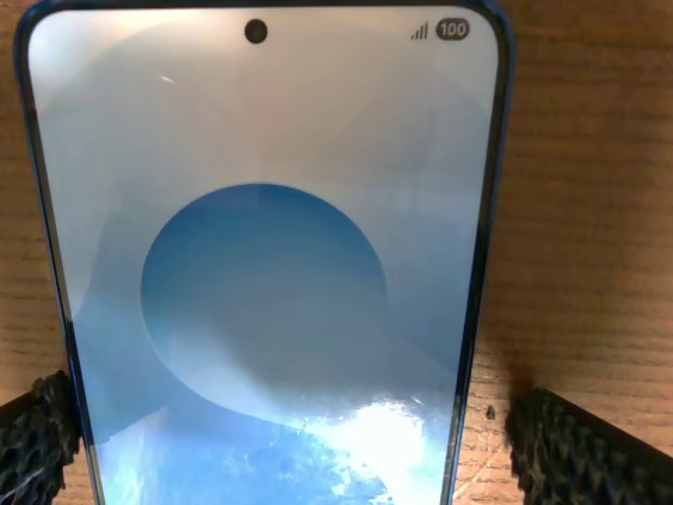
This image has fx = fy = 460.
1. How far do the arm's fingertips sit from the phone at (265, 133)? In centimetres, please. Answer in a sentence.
Measured from the fingertips, the phone at (265, 133) is 5.8 centimetres away.
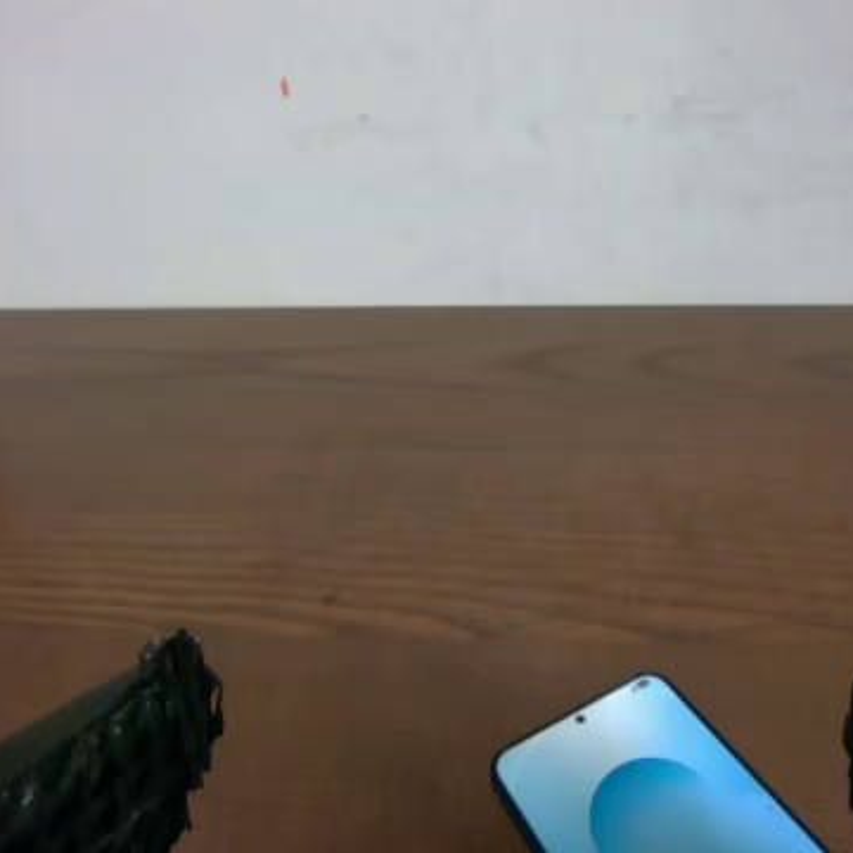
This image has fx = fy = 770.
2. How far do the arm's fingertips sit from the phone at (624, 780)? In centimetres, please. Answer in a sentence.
Measured from the fingertips, the phone at (624, 780) is 18.1 centimetres away.
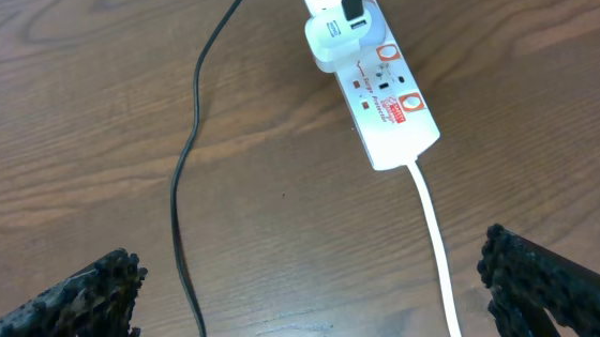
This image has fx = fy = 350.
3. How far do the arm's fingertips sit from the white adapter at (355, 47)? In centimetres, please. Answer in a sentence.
Measured from the fingertips, the white adapter at (355, 47) is 24.7 centimetres away.
